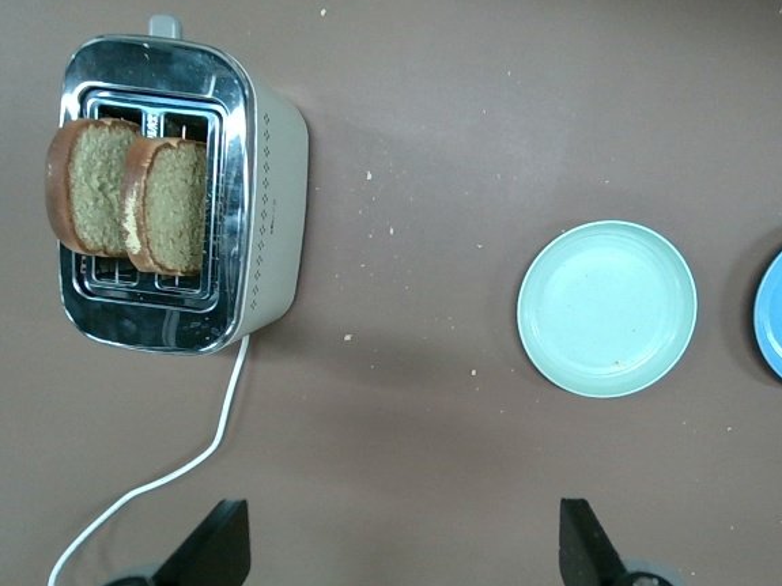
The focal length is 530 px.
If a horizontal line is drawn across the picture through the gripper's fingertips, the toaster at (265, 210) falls above it.
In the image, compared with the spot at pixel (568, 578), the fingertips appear higher.
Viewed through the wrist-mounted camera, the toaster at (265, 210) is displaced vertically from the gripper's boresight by 0.123 m up.
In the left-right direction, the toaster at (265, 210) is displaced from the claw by 0.139 m left.
